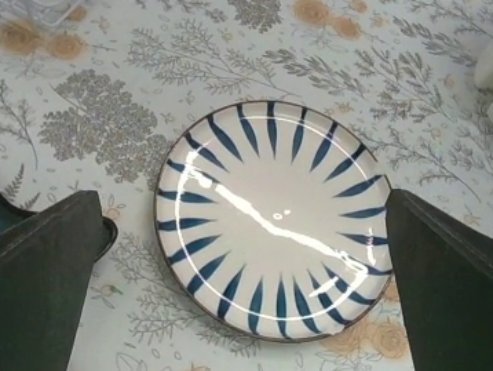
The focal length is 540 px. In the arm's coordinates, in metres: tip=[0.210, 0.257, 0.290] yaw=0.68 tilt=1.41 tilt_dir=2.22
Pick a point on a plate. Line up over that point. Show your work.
Plate: pixel (271, 193)
Spot straight below the gripper: (172, 355)
Error right in the image ≈ 0.073 m
Error up in the image ≈ 0.128 m
Image right, in the arm's axes = (cos(yaw), sin(yaw)) = (cos(0.68), sin(0.68)) = (0.778, 0.629)
Image up, in the arm's axes = (-sin(yaw), cos(yaw)) = (-0.629, 0.778)
Move = error right * image right + error up * image up = 0.073 * (0.778, 0.629) + 0.128 * (-0.629, 0.778) = (-0.024, 0.146) m
Goal = tip + move = (0.210, 0.257) + (-0.024, 0.146) = (0.186, 0.403) m
Distance to move = sqrt((-0.024)^2 + 0.146^2) = 0.148 m
Lined up already (within 0.02 m)? 0.148 >= 0.02, so no
